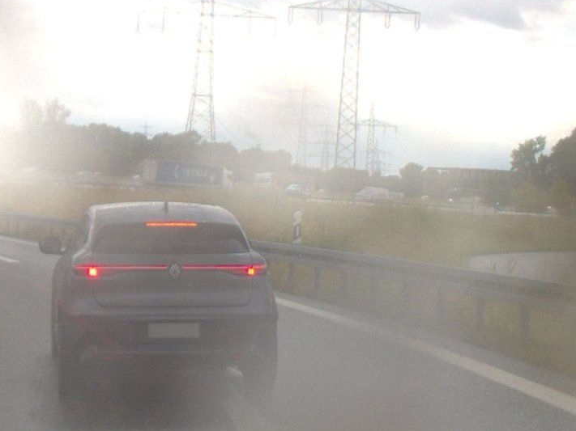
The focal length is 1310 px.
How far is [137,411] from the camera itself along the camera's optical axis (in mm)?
9380

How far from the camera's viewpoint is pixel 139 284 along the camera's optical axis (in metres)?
9.44

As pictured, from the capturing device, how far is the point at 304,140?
76.0ft

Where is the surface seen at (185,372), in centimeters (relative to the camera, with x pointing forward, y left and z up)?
(945, 75, -109)

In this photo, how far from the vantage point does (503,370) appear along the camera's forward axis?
12.2 metres

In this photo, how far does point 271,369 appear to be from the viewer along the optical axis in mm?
9648

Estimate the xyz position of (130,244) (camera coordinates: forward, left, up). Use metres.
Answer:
(9.45, 1.14, -0.20)

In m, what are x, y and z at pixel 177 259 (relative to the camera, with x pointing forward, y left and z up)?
(9.53, 0.81, -0.31)

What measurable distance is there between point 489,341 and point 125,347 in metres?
6.27

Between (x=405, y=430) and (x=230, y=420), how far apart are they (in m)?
1.32

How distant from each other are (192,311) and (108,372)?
2.39 feet

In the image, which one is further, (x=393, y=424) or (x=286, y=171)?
(x=286, y=171)

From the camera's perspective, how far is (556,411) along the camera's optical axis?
32.6ft

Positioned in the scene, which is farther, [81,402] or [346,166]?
[346,166]

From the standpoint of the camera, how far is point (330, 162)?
908 inches

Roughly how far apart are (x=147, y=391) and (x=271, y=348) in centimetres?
97

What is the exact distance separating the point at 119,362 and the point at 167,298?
0.56 metres

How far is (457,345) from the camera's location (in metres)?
14.0

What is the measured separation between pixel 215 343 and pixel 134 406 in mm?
718

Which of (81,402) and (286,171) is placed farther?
(286,171)

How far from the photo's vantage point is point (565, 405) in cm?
1008
